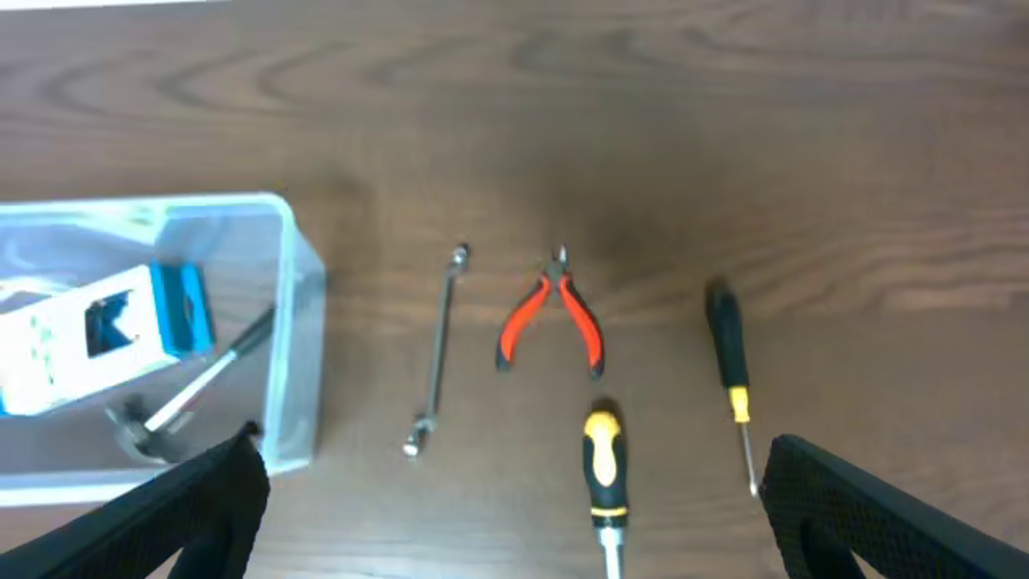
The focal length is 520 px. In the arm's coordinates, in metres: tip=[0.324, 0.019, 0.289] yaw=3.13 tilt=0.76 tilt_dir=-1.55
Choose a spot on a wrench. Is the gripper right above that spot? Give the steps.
Wrench: pixel (423, 427)
Spot straight below the gripper: (524, 469)
Gap right in the picture ≈ -0.074 m
Gap up in the picture ≈ 0.029 m
Picture right, in the arm's axes = (cos(yaw), sin(yaw)) = (cos(3.13), sin(3.13)) = (-1.000, 0.012)
Picture up, in the arm's axes = (-sin(yaw), cos(yaw)) = (-0.012, -1.000)
Move = gap right · picture right + gap up · picture up = -0.074 · (-1.000, 0.012) + 0.029 · (-0.012, -1.000) = (0.074, -0.030) m
New position = tip + move = (0.324, 0.019) + (0.074, -0.030) = (0.398, -0.011) m
Distance to move = √(0.074² + (-0.030)²) = 0.080 m
Lined up (within 0.02 m)? 0.080 ≥ 0.02, so no
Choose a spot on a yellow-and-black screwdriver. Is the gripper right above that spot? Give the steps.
Yellow-and-black screwdriver: pixel (724, 307)
Spot straight below the gripper: (524, 469)
Gap right in the picture ≈ 0.152 m
Gap up in the picture ≈ 0.117 m
Picture right, in the arm's axes = (cos(yaw), sin(yaw)) = (cos(3.13), sin(3.13)) = (-1.000, 0.012)
Picture up, in the arm's axes = (-sin(yaw), cos(yaw)) = (-0.012, -1.000)
Move = gap right · picture right + gap up · picture up = 0.152 · (-1.000, 0.012) + 0.117 · (-0.012, -1.000) = (-0.153, -0.115) m
New position = tip + move = (0.324, 0.019) + (-0.153, -0.115) = (0.171, -0.096) m
Distance to move = √((-0.153)² + (-0.115)²) = 0.191 m
Lined up (within 0.02 m)? 0.191 ≥ 0.02, so no
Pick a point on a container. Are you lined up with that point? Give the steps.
Container: pixel (73, 242)
Spot straight below the gripper: (524, 469)
Gap right in the picture ≈ -0.336 m
Gap up in the picture ≈ 0.156 m
Picture right, in the arm's axes = (cos(yaw), sin(yaw)) = (cos(3.13), sin(3.13)) = (-1.000, 0.012)
Picture up, in the arm's axes = (-sin(yaw), cos(yaw)) = (-0.012, -1.000)
Move = gap right · picture right + gap up · picture up = -0.336 · (-1.000, 0.012) + 0.156 · (-0.012, -1.000) = (0.334, -0.160) m
New position = tip + move = (0.324, 0.019) + (0.334, -0.160) = (0.658, -0.141) m
Distance to move = √(0.334² + (-0.160)²) = 0.370 m
Lined up (within 0.02 m)? 0.370 ≥ 0.02, so no
